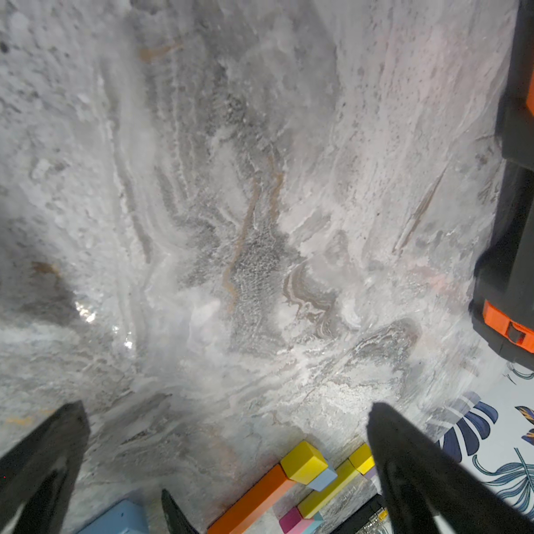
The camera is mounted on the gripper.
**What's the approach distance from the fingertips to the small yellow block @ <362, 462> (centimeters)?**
16.8 cm

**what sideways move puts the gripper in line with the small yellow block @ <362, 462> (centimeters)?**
17.6 cm right

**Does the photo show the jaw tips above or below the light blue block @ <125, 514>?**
Above

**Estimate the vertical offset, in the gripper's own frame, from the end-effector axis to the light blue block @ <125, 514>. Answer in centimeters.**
12.4 cm down

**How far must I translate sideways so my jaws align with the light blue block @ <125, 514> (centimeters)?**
6.1 cm left

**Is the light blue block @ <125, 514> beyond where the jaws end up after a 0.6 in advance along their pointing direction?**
Yes

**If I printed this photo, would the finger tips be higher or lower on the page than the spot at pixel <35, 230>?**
Lower

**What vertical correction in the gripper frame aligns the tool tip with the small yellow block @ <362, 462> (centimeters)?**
31.2 cm down

